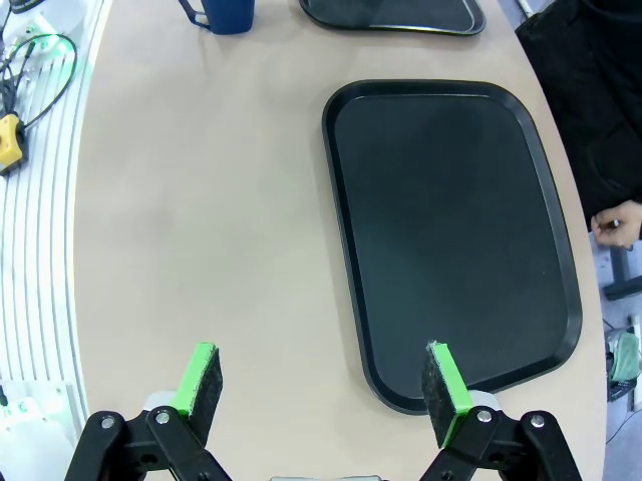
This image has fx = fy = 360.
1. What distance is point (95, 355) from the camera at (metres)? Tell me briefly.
Somewhere near 0.302 metres.
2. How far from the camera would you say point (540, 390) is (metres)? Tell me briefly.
0.336 metres, roughly.
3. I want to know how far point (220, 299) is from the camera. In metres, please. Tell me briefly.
Roughly 0.325 metres.
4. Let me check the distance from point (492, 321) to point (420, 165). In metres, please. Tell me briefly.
0.178 metres
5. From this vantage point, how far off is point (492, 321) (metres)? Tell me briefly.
0.341 metres or so.
